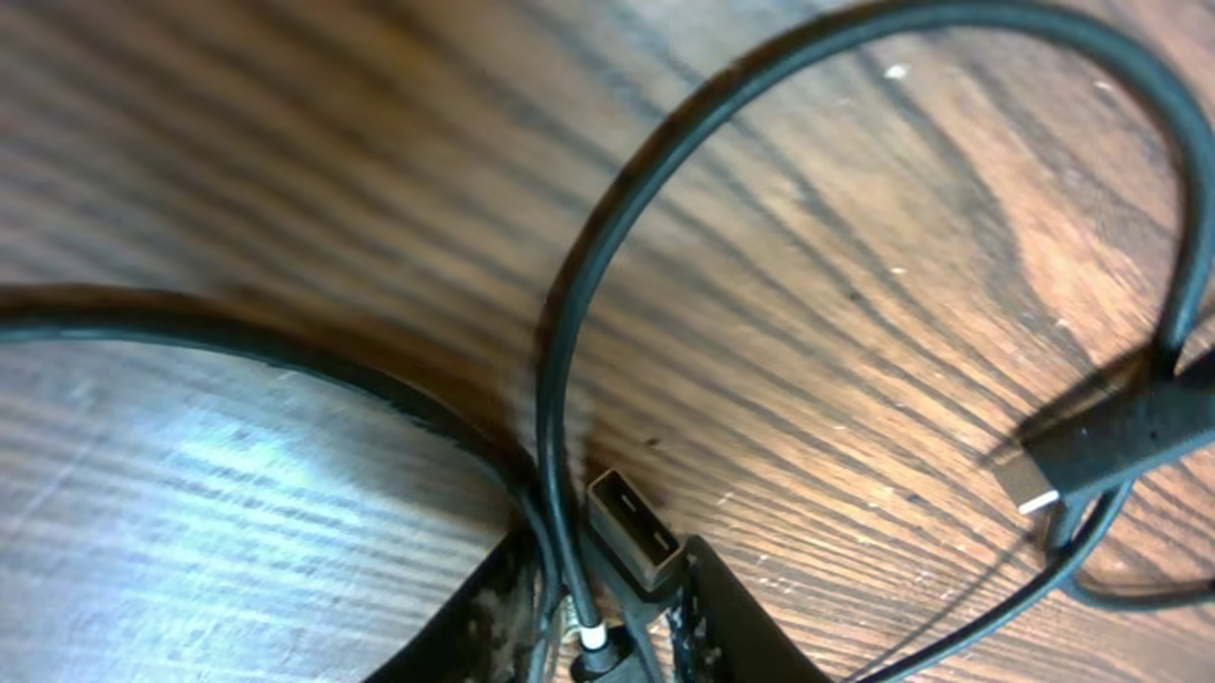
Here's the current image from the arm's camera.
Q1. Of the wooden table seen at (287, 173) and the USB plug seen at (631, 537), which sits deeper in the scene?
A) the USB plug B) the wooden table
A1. A) the USB plug

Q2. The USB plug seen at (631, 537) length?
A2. 1.5 cm

